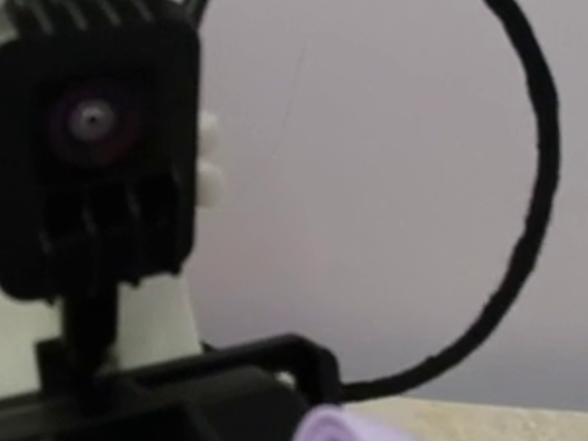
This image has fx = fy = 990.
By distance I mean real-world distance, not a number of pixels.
Operator: How far is the spot at column 101, row 422 located from the spot at column 222, row 2?
Robot: 47.1 centimetres.
Operator: dist the spot at column 420, row 346 to the spot at column 301, row 12?
Robot: 28.8 centimetres.
Operator: Distance of the spot at column 559, row 383 from camera < 100 centimetres? (yes/no)
Robot: Yes.
Operator: At what distance from the camera does the spot at column 540, row 407 appear?
Robot: 81.5 centimetres.
Operator: How far is it from the spot at column 559, row 383 over to the spot at column 540, row 407?
Robot: 2.7 centimetres.
